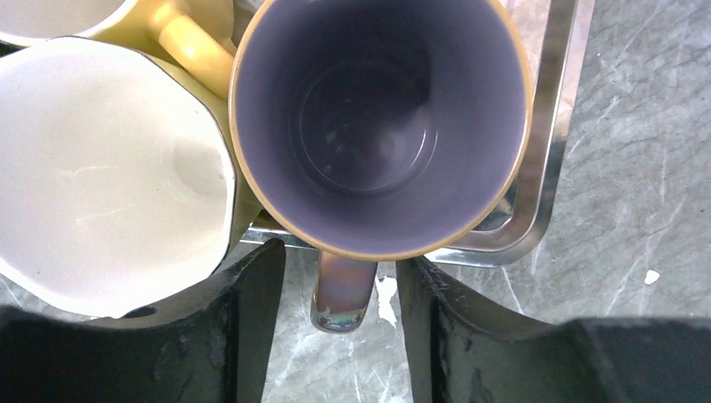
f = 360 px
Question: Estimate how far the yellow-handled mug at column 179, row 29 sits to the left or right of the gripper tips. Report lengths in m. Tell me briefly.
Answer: Maybe 0.051 metres left.

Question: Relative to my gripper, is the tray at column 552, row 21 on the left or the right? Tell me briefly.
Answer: Going by the photo, right.

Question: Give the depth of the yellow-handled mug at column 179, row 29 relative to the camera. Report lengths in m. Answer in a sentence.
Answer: It's about 0.117 metres away.

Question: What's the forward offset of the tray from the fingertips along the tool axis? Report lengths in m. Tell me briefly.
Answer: Roughly 0.133 metres ahead of the tips.

